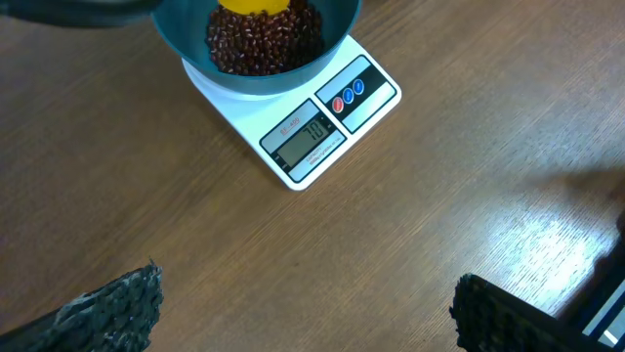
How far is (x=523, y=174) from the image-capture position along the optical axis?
326mm

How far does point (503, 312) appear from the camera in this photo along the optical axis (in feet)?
0.249

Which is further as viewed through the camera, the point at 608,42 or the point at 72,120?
the point at 608,42

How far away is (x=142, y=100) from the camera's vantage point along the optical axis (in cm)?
33.6

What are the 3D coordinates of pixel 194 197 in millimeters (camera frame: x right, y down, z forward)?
(-117, 20, 314)

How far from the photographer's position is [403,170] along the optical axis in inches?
12.76

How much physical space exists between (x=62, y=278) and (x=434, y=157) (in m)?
0.380

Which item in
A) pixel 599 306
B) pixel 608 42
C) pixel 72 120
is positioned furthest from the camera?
pixel 608 42

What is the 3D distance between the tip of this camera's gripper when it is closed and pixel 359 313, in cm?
22.4

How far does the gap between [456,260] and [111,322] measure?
0.990ft

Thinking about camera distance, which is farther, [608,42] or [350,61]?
[608,42]

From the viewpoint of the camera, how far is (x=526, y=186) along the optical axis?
0.324m

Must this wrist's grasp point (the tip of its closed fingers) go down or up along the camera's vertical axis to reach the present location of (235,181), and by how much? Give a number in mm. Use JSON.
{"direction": "up", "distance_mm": 29}

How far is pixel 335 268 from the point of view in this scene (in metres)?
0.302

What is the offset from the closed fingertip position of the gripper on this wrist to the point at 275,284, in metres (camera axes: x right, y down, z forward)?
(-0.034, 0.067, 0.203)

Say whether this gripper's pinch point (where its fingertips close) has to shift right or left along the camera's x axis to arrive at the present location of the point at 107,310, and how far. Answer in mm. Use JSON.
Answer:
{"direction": "left", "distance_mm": 46}

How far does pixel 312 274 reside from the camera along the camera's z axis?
30.1cm

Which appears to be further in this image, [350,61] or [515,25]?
[515,25]

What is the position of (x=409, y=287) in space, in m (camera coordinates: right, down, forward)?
(0.092, 0.105, 0.300)

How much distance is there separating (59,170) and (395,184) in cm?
34.1

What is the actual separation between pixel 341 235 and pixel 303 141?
9.8 cm

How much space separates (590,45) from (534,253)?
0.253 m

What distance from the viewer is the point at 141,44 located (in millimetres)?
350

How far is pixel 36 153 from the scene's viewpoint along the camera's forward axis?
1.053 feet

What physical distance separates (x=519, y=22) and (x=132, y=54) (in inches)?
17.40

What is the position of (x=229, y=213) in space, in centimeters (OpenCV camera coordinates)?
(-8.2, 3.6, 31.1)

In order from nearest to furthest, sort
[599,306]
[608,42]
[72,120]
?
[599,306]
[72,120]
[608,42]
